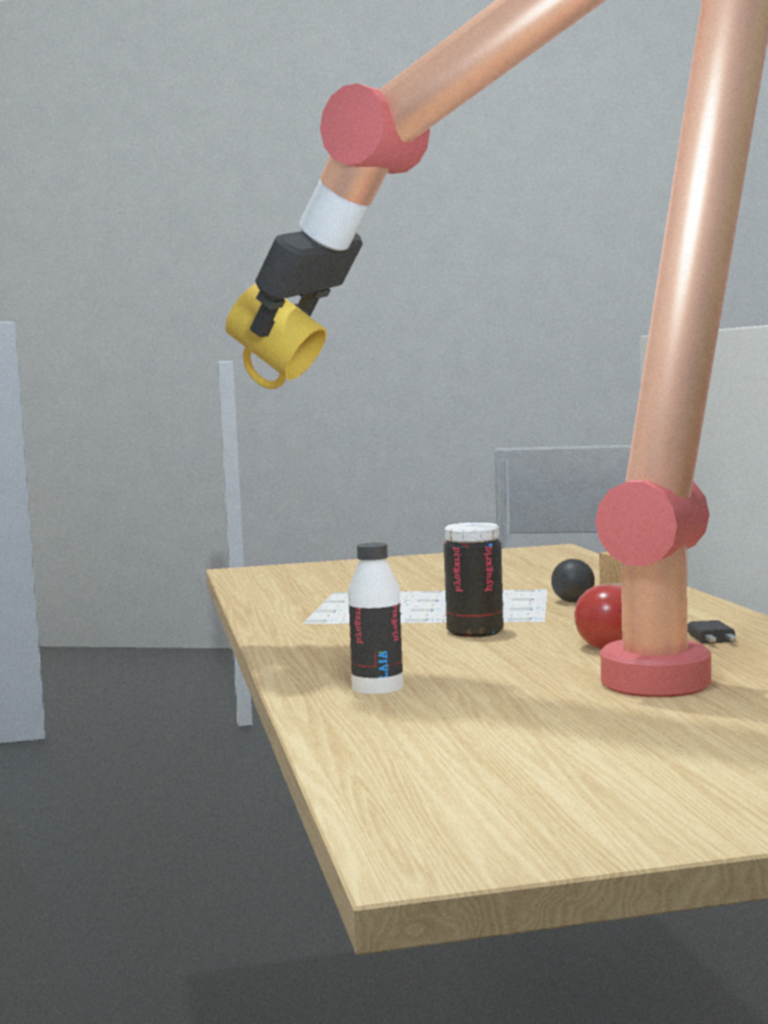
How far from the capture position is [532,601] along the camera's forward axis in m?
1.61

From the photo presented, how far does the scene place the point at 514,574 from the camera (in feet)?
5.97

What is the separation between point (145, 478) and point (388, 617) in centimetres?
374.0

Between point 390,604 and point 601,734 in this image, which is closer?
point 601,734

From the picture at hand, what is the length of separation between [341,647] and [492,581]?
0.19 metres

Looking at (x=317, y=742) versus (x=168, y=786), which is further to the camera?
(x=168, y=786)

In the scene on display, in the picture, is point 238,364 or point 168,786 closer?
point 168,786

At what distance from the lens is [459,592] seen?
1401 millimetres

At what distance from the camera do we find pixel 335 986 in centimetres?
213.2

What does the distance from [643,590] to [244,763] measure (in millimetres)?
2399

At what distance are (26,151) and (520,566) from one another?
3.57 metres

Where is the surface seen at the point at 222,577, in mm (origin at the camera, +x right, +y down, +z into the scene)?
(-248, 101, 1898)

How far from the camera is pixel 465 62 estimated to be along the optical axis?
1.17m

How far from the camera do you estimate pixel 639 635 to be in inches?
45.17

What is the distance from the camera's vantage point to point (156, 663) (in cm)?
459.6

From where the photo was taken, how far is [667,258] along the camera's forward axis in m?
1.09

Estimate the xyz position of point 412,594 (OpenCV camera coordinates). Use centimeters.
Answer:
(3.9, 11.3, 169.1)
